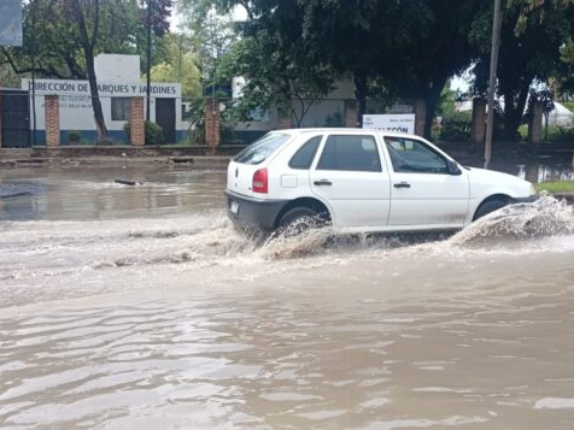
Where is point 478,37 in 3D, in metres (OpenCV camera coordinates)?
(6.48, -6.01, 24.43)

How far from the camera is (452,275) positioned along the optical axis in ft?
25.2

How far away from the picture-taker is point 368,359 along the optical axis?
16.5 feet

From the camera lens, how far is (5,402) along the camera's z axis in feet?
13.8

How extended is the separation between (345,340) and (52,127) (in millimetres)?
21712

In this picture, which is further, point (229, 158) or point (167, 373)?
point (229, 158)

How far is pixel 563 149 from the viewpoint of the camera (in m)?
32.1

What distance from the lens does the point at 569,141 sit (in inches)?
1298

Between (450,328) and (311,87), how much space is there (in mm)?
25290

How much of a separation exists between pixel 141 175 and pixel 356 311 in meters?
15.5

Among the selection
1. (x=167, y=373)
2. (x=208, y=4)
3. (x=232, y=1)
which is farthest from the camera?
(x=208, y=4)

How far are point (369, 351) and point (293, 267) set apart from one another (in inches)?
111

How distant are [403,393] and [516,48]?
89.5 ft

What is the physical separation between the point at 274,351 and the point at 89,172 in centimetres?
1738

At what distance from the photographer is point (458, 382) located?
4.61 m

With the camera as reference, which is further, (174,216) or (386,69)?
(386,69)

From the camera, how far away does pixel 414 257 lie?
859 cm

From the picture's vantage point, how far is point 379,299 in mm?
6686

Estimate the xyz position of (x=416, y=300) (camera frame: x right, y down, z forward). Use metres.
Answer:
(1.20, 0.79, 6.65)

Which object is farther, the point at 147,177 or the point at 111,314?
the point at 147,177

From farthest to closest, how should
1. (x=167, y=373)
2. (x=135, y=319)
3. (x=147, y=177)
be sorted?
1. (x=147, y=177)
2. (x=135, y=319)
3. (x=167, y=373)

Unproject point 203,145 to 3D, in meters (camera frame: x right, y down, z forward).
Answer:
(-3.24, -2.70, 27.67)

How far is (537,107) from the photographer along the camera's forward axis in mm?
31403
